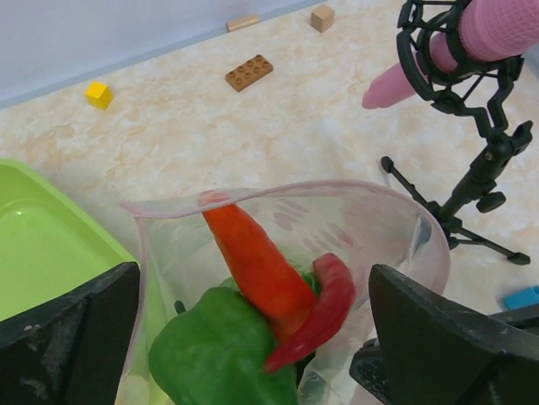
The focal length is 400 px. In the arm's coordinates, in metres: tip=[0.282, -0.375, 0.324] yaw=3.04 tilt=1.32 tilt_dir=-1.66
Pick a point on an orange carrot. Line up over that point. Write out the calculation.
Orange carrot: at (260, 288)
Spot straight below the gripper: (256, 308)
Error right in the image ≈ 0.002 m
Error up in the image ≈ 0.006 m
Image right, in the arm's axes = (cos(yaw), sin(yaw)) = (cos(3.04), sin(3.04)) = (-0.995, 0.101)
Image up, in the arm's axes = (-sin(yaw), cos(yaw)) = (-0.101, -0.995)
Move = error right * image right + error up * image up = 0.002 * (-0.995, 0.101) + 0.006 * (-0.101, -0.995) = (-0.003, -0.006) m
Target = tip + move = (0.282, -0.375) + (-0.003, -0.006) = (0.279, -0.381) m
Distance to move = sqrt((-0.003)^2 + (-0.006)^2) = 0.007 m
Lined up to begin with (within 0.02 m)? 0.007 < 0.02, so yes
